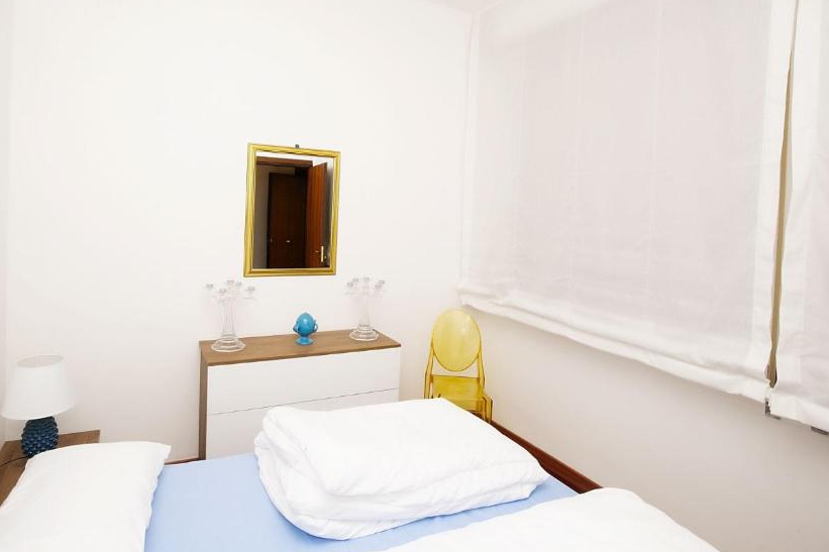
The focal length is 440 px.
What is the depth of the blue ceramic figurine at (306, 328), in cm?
253.1
